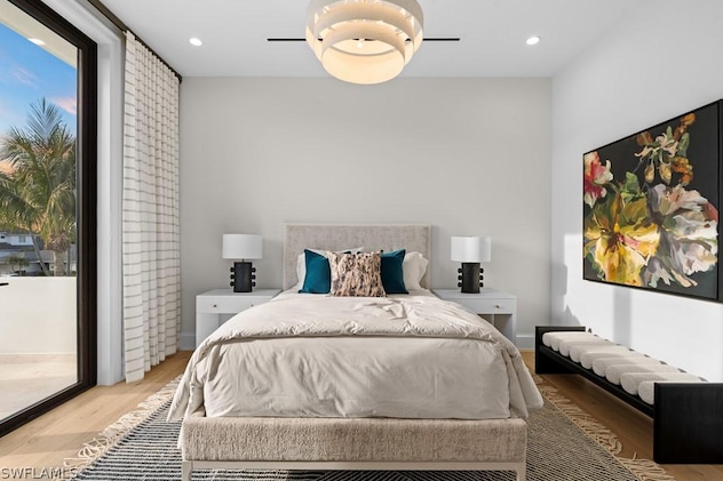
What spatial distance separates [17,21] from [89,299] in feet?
6.02

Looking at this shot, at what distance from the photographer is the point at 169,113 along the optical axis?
13.1 ft

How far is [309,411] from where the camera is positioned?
1.81 m

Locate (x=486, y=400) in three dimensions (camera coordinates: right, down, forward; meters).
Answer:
(0.54, 0.68, 1.83)

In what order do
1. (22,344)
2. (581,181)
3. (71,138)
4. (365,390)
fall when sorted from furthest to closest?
(581,181) → (71,138) → (22,344) → (365,390)

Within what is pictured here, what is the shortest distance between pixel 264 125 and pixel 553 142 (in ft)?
9.45

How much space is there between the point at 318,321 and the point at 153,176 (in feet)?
8.01

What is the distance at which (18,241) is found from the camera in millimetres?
2521

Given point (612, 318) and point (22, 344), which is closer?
point (22, 344)

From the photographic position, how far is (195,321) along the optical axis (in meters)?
4.24

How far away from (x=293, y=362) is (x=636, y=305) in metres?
2.45

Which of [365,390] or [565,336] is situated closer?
[365,390]

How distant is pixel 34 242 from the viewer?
2.65m

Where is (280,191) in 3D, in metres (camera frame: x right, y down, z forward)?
(-0.80, -0.49, 4.27)

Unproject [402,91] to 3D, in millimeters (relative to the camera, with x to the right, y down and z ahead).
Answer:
(406, -1488, 4274)

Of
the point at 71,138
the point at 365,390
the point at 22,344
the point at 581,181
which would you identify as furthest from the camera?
the point at 581,181

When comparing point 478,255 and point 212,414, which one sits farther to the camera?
point 478,255

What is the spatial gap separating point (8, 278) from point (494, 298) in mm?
3466

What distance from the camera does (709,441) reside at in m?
2.08

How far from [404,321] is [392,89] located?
2.92m

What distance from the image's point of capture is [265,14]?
10.1 feet

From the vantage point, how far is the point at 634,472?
2010mm

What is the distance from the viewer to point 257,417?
1812 mm
